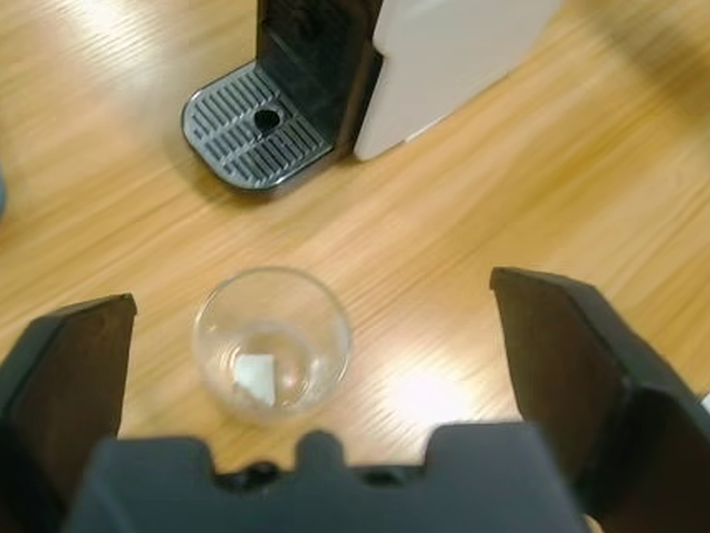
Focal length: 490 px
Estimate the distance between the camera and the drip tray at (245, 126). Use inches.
12.5

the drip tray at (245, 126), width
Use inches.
3.3

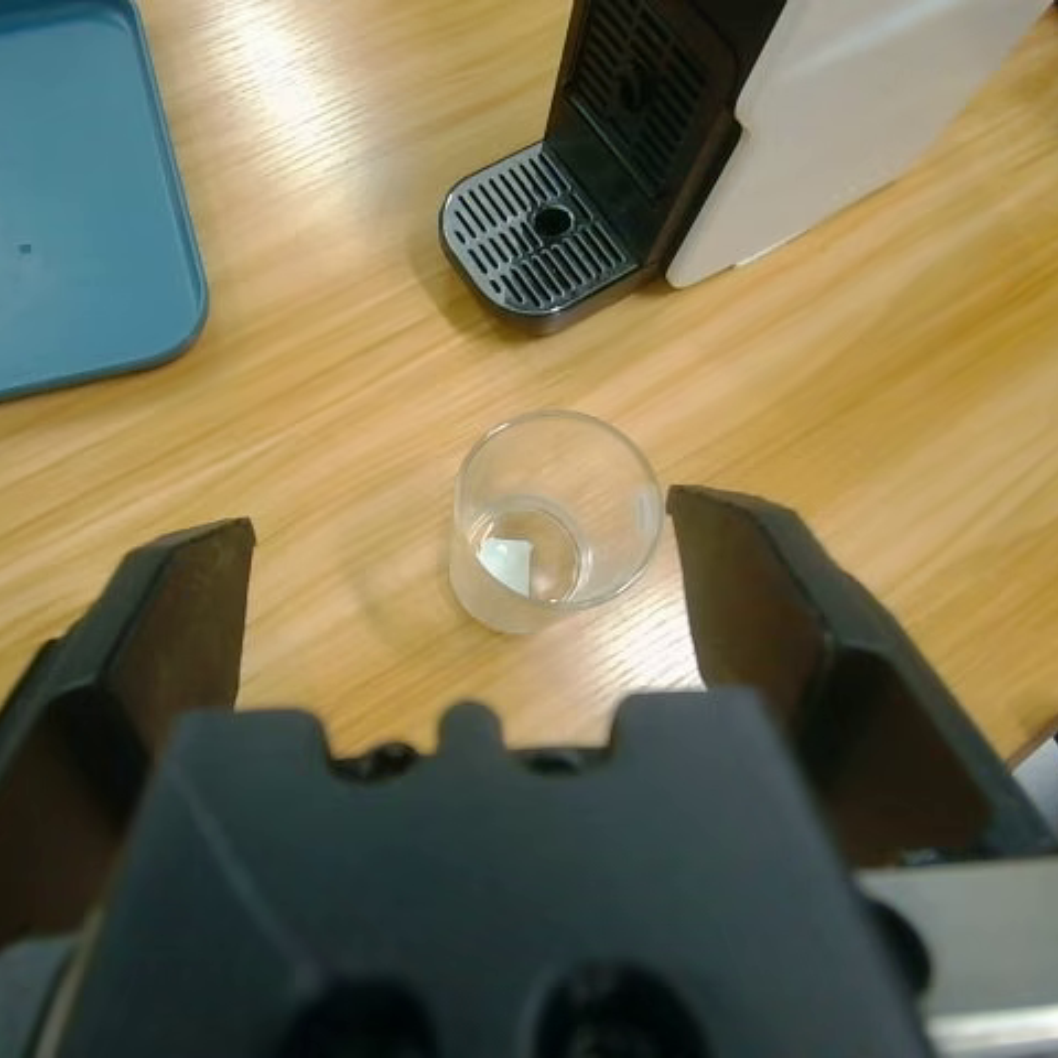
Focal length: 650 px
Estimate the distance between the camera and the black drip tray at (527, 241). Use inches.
12.2

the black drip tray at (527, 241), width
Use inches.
2.8

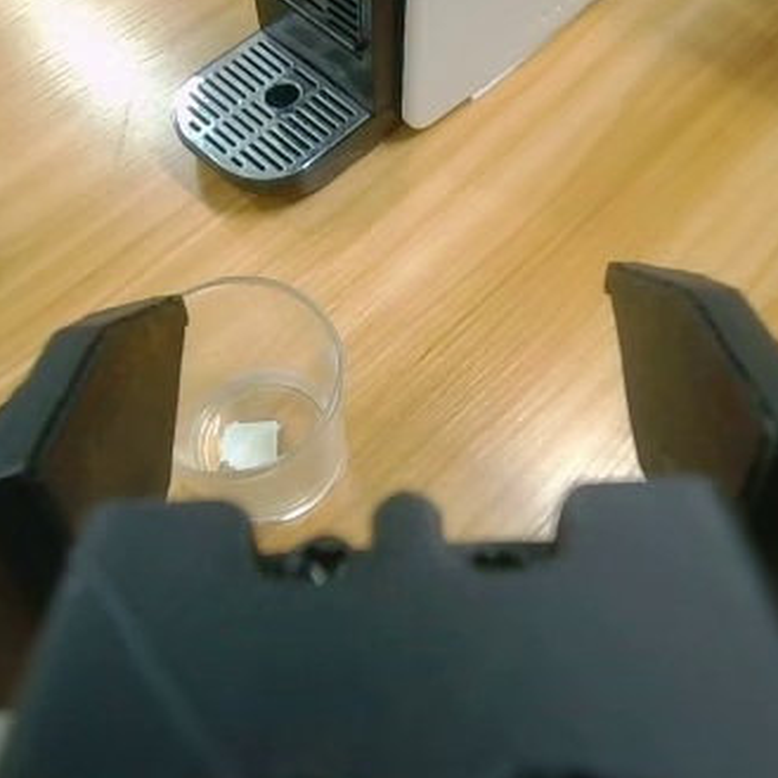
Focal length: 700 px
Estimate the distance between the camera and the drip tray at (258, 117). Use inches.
13.6

